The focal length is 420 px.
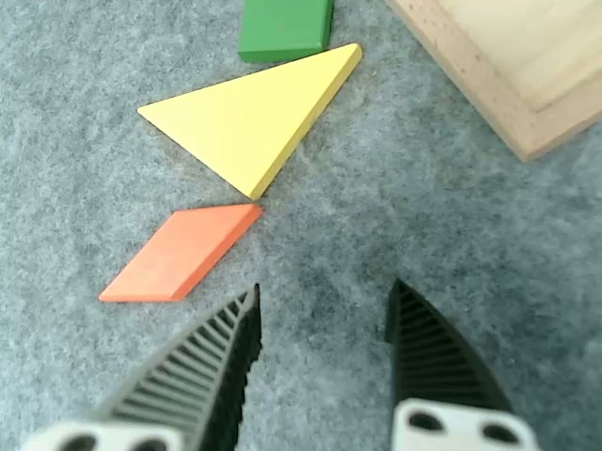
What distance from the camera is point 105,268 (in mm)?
183

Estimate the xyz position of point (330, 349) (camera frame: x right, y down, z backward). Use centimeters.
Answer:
(1.0, 4.3, -14.7)

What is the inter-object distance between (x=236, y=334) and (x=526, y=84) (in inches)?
4.75

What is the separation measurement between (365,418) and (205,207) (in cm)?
9.9

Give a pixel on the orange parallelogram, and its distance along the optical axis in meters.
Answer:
(180, 256), 0.164 meters

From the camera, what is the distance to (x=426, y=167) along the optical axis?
0.148 meters

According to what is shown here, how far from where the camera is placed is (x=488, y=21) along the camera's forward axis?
0.480ft

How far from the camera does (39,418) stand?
0.593 ft

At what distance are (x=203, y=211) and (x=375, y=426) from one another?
3.85 inches

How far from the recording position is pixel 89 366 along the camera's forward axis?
0.177 metres

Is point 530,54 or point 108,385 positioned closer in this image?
point 530,54

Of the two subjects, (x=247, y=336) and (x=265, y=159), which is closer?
(x=247, y=336)

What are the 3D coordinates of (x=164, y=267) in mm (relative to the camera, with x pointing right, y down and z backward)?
(-53, 16, -165)

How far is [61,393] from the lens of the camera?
179 mm

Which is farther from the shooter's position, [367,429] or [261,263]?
[261,263]

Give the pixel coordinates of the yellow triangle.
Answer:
(249, 116)

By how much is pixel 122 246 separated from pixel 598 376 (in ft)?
0.580

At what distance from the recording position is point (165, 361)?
0.094 metres

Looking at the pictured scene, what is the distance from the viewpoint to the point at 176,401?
8.3 centimetres
